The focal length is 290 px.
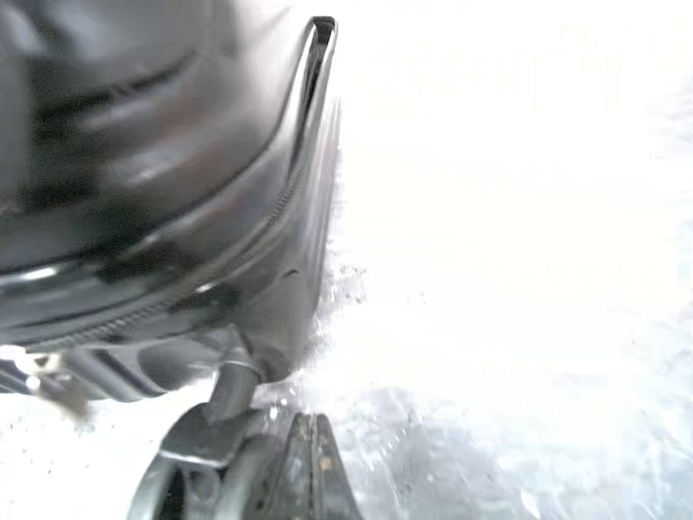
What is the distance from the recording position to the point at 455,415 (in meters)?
0.152

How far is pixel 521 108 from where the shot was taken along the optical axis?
363 mm

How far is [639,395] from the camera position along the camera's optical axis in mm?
156

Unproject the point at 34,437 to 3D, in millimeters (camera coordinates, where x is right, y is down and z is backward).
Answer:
(-176, 93, -146)

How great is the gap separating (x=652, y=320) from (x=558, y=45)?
390 millimetres

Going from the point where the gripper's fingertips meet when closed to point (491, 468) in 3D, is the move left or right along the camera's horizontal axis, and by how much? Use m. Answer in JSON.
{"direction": "right", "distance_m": 0.073}

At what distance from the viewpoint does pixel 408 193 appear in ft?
0.885

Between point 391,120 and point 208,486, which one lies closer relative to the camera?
point 208,486

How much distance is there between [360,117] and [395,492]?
37.0cm

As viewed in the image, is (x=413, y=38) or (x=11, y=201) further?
(x=413, y=38)

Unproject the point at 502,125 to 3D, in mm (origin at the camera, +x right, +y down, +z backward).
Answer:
(168, -137, -339)

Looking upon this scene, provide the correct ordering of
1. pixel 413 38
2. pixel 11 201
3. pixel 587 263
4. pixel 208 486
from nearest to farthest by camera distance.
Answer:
pixel 11 201
pixel 208 486
pixel 587 263
pixel 413 38

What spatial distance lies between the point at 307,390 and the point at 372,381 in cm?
3.6

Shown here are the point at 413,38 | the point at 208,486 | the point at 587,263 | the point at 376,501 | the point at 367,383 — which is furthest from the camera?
the point at 413,38

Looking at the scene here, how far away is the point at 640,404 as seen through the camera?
15.4 cm

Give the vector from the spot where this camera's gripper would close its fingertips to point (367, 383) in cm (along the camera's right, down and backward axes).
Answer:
(2.0, 1.3, -6.8)

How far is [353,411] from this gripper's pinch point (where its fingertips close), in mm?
64

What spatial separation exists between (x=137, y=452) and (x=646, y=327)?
0.282 metres

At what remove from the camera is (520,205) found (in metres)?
0.251

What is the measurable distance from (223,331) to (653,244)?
27.6 cm

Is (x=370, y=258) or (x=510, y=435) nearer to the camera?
(x=510, y=435)

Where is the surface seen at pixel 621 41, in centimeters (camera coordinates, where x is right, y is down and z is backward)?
(34.3, -25.6, -40.6)

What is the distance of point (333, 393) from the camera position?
0.524 ft

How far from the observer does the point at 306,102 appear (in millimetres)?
132

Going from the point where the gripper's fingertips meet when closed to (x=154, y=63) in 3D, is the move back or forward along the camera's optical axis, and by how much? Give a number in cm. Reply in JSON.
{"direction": "back", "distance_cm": 3.7}

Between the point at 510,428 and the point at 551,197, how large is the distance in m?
0.185

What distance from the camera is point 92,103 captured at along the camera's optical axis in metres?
0.052
